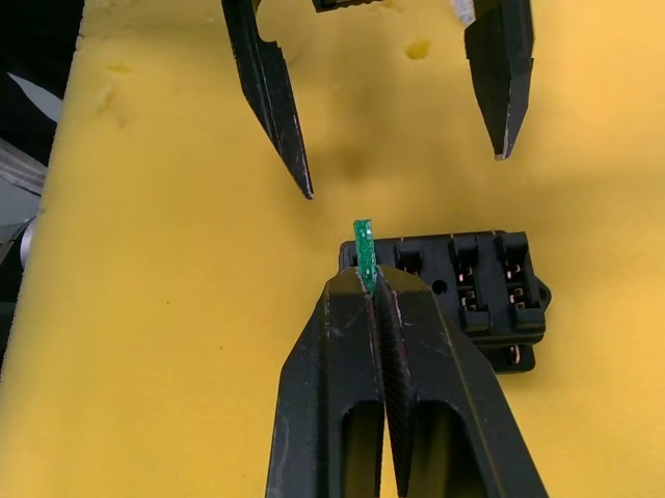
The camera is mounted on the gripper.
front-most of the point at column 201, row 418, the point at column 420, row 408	the point at column 420, row 408
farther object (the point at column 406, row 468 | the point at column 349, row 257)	the point at column 349, row 257
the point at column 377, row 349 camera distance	0.066 m
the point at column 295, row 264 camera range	0.157 m
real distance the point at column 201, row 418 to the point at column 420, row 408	0.107 m
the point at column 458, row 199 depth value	0.160 m
